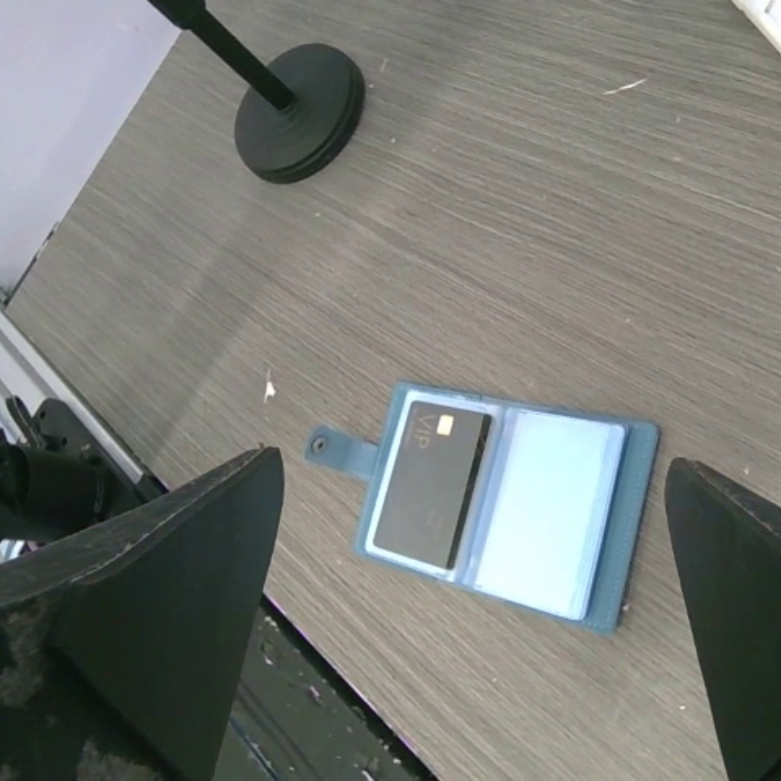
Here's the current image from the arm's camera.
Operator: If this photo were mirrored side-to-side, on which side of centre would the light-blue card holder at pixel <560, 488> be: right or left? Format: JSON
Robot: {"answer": "left"}
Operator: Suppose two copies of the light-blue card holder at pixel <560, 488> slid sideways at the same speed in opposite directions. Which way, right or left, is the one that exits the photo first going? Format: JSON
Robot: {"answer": "right"}
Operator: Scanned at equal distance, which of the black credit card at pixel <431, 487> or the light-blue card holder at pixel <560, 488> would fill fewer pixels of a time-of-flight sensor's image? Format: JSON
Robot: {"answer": "the black credit card"}
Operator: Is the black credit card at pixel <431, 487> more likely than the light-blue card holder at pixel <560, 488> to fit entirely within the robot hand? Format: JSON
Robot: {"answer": "yes"}
